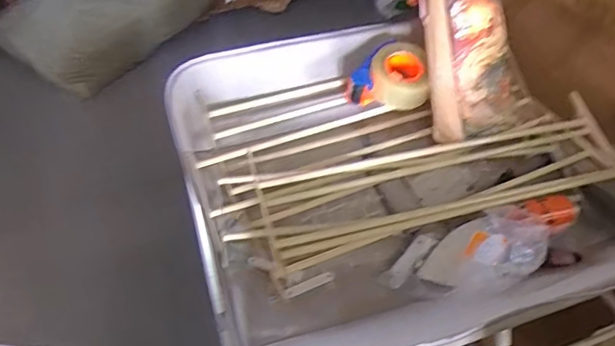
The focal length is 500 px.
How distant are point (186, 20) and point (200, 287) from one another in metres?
1.226

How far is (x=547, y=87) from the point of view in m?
1.372

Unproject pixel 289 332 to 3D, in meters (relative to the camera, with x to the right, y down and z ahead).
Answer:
(-0.027, 0.245, 0.763)

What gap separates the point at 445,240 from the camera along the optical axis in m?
0.874

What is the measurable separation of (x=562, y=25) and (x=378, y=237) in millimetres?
808

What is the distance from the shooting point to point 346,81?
1022mm

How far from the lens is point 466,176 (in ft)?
3.329

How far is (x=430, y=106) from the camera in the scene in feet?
3.424

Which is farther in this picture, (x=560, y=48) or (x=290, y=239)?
(x=560, y=48)

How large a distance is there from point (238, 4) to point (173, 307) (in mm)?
1479

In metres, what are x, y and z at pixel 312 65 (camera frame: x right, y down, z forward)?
(0.009, -0.218, 1.030)

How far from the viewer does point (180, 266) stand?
229.3 cm

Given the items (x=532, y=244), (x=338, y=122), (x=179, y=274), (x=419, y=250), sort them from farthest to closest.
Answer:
(x=179, y=274) → (x=338, y=122) → (x=419, y=250) → (x=532, y=244)

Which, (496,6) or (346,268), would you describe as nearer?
(346,268)

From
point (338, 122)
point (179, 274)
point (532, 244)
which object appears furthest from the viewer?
point (179, 274)

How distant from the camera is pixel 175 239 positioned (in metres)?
2.264

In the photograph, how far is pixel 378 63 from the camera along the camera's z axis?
40.10 inches

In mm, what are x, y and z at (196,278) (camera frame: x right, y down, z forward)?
(-525, 498, 2329)

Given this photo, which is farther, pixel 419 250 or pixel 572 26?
pixel 572 26

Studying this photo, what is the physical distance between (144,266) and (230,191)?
158.3 centimetres

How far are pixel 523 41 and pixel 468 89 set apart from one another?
572mm

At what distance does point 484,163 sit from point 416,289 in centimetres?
32.9

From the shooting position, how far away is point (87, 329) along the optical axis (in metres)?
2.316
